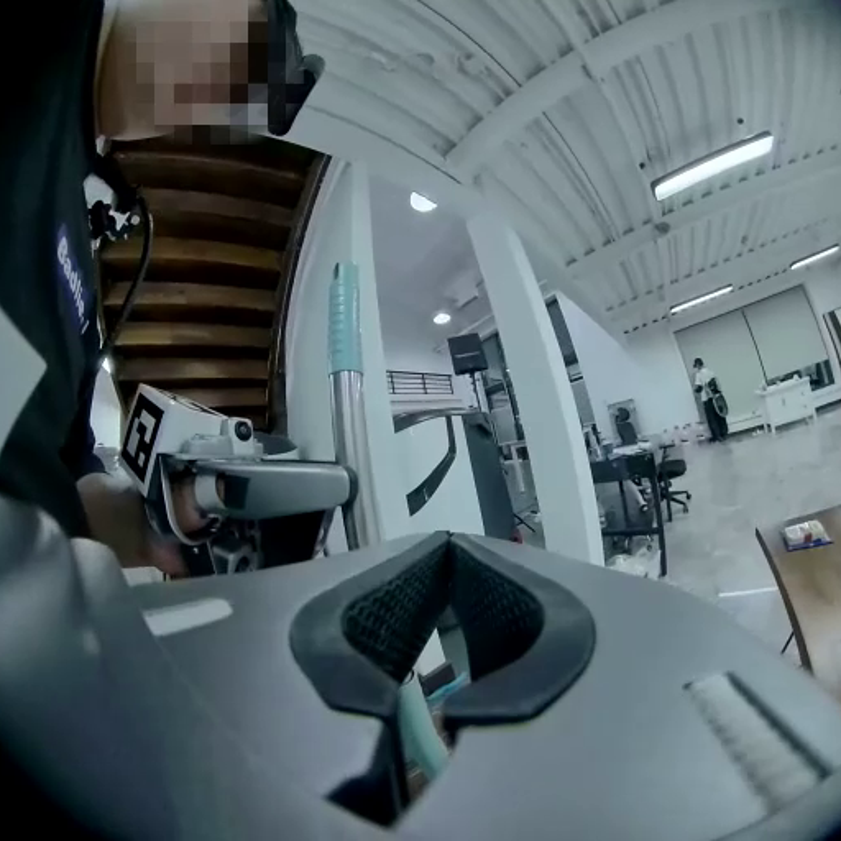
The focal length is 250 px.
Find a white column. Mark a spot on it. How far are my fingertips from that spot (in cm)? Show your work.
Where the fingertips would meet: pixel (437, 527), depth ≈ 10.7 cm
White column: pixel (544, 401), depth ≈ 120.8 cm
Ahead = object depth - fingertip depth = 120.8 - 10.7 = 110.1 cm
Right of the fingertips ≈ 46.9 cm
Down from the fingertips ≈ -9.7 cm
Total distance = √(ahead² + right² + down²) = √(110.1² + 46.9² + (-9.7)²) = 120.1 cm
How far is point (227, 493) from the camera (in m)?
0.11
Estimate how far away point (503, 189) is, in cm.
151.2
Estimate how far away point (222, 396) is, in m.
1.54
